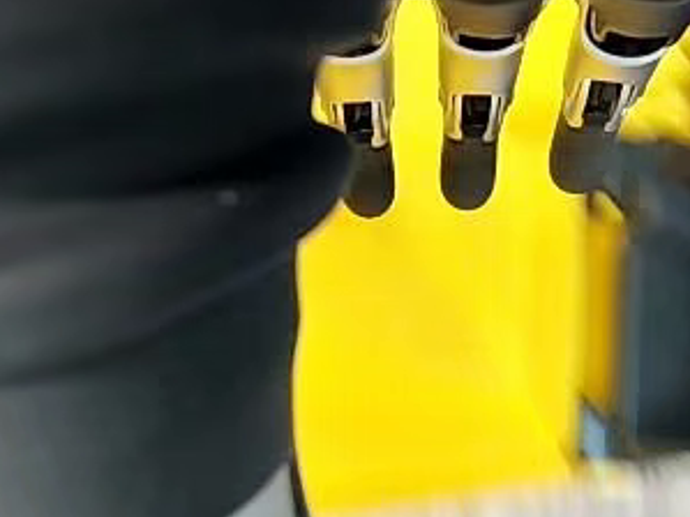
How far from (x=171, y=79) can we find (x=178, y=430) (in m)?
0.029

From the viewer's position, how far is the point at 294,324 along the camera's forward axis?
67 millimetres

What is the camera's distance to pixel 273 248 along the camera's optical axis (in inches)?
2.29

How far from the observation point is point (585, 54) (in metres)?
0.123

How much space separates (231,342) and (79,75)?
0.025 meters

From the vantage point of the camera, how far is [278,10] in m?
0.051

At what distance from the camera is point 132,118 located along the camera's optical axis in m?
0.049

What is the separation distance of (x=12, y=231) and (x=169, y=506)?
0.091 feet

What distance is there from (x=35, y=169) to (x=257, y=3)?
19mm

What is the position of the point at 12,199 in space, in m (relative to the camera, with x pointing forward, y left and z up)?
(0.049, 0.022, 0.004)

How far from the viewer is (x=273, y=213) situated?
0.185ft

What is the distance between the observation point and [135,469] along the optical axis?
0.061 meters

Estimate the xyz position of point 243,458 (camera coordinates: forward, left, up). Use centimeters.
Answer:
(6.6, 0.9, -1.8)

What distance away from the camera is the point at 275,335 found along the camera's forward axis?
64 mm

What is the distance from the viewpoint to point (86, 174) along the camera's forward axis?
49 mm

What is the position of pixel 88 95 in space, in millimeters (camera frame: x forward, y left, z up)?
(47, 16, 10)
